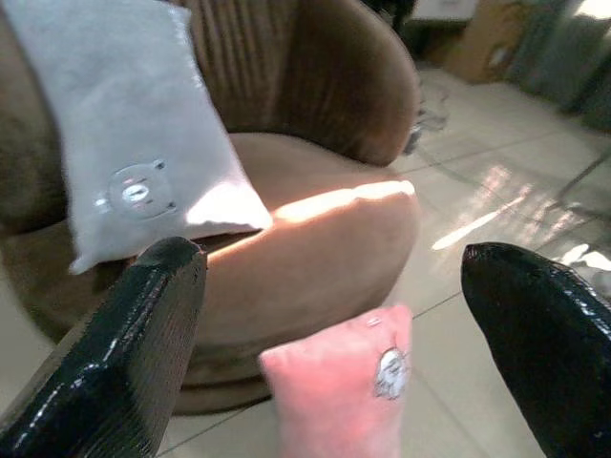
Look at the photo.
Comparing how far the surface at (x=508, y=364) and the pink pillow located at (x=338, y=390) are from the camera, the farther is the pink pillow located at (x=338, y=390).
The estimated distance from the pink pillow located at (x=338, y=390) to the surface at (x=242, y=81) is 64.7 cm.
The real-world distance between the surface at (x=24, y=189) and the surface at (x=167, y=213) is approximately 22.4 cm.
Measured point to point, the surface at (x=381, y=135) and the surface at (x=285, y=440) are 62.2 cm apart.
